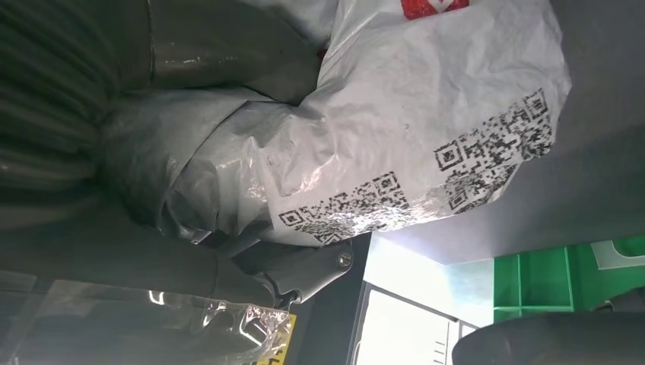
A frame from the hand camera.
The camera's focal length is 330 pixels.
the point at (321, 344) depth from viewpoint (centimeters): 27.0
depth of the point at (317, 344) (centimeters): 27.0
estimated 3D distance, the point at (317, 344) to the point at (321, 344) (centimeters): 0.3
